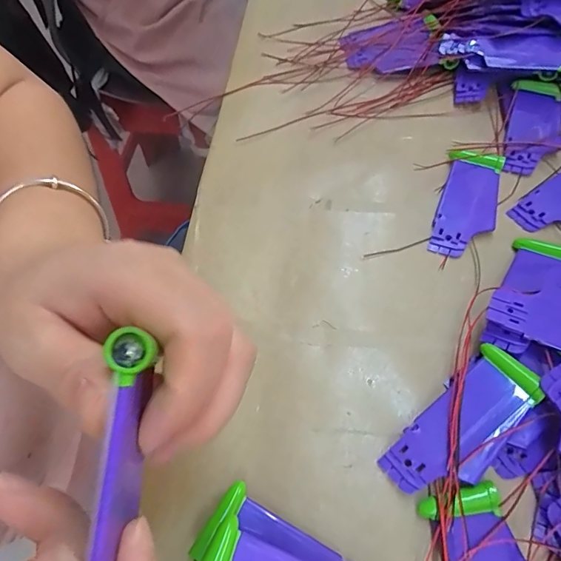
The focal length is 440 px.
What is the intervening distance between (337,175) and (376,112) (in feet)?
0.25

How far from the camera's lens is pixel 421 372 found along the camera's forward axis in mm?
250

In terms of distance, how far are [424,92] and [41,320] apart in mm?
344

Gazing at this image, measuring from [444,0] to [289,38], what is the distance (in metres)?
0.14

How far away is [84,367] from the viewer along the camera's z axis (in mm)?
124

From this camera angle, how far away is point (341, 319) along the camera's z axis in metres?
0.27

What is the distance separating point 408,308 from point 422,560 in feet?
0.43

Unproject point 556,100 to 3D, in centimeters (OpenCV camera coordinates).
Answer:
(21.4, -14.0, 34.0)

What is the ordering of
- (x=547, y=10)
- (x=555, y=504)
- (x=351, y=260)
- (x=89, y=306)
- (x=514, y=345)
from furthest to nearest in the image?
(x=547, y=10), (x=351, y=260), (x=514, y=345), (x=555, y=504), (x=89, y=306)

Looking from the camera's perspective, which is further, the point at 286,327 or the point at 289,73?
the point at 289,73

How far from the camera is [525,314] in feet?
0.78

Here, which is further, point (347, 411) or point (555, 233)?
point (555, 233)

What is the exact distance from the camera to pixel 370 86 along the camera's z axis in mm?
374

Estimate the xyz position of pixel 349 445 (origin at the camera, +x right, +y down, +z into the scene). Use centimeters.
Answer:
(3.7, 8.8, 23.4)

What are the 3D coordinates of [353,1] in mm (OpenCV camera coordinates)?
(73, -279, 436)

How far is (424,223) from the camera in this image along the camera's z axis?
0.988ft

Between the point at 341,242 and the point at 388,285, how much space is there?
1.76 inches

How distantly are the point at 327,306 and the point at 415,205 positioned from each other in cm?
10.2

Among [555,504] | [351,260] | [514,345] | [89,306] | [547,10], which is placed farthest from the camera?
[547,10]

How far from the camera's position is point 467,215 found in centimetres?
29.5

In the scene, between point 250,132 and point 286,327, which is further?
point 250,132

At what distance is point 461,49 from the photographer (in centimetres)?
35.7

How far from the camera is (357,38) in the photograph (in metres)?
0.39
